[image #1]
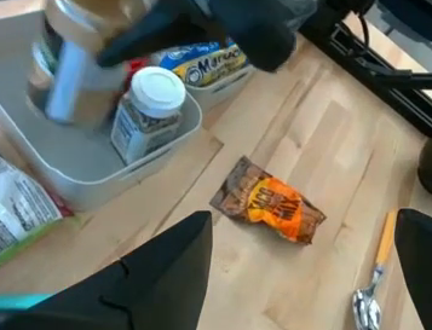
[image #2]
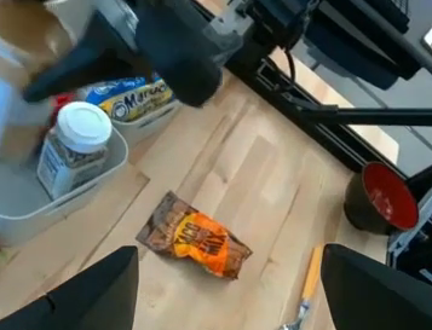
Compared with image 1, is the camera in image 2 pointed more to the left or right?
right
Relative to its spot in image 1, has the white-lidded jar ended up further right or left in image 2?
left
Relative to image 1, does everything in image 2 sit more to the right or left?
left
